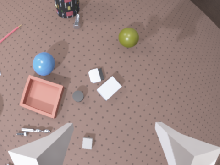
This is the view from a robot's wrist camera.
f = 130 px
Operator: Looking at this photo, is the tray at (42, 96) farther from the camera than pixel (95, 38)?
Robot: no
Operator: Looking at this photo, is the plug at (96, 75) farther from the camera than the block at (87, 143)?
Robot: yes
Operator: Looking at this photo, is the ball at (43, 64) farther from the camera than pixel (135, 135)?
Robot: no
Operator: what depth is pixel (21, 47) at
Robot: 13 inches
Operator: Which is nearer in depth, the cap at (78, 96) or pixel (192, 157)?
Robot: pixel (192, 157)
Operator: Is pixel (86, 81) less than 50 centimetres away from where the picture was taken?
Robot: yes
